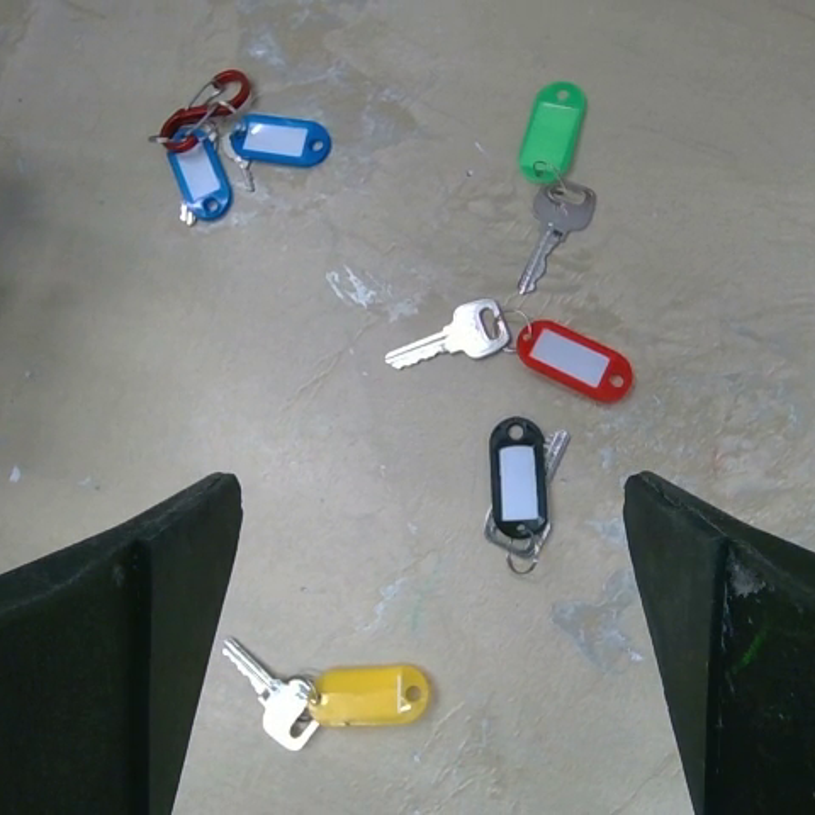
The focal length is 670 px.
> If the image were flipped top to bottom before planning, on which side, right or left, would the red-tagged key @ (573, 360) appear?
right
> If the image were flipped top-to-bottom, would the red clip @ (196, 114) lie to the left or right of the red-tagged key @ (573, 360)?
left
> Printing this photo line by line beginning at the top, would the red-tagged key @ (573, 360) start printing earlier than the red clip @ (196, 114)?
no
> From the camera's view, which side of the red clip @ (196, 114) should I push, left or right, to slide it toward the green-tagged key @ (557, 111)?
left
